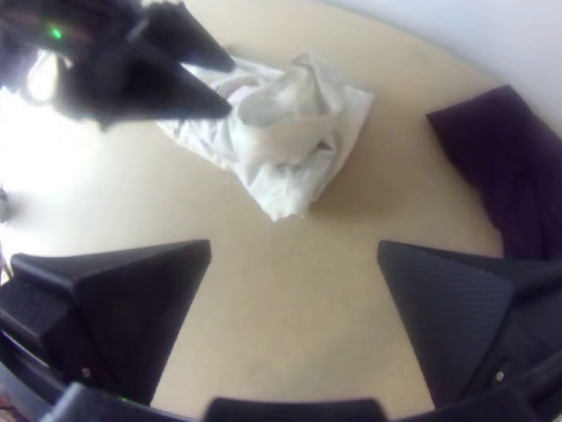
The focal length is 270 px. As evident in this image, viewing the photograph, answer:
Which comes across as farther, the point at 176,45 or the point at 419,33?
the point at 419,33

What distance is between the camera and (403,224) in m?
0.281

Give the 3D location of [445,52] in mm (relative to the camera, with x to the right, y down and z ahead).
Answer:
(271, -254, 323)

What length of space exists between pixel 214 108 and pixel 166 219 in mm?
203

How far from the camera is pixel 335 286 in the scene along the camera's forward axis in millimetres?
277

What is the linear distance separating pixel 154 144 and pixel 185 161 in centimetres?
6.1

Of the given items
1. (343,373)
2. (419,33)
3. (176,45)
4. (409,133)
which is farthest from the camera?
(419,33)

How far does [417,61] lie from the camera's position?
1.055 feet

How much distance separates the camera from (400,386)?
0.243 meters

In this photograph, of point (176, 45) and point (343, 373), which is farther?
point (343, 373)

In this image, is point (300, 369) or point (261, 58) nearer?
point (300, 369)

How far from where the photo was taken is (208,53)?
0.626 ft

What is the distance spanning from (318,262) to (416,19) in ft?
1.605

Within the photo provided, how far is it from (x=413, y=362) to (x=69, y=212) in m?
0.522

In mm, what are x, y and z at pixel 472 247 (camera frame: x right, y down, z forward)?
(231, 52, 264)

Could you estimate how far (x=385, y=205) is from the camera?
0.945 feet

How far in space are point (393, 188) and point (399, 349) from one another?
189 millimetres

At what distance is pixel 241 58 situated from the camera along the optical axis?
35.0cm

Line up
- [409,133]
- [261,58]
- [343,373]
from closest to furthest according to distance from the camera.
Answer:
[343,373], [409,133], [261,58]

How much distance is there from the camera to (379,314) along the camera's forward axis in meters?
0.265

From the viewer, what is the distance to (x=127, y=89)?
117mm

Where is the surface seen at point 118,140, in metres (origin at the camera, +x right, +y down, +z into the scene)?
(-0.250, -0.099, 0.345)

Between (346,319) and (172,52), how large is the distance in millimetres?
311
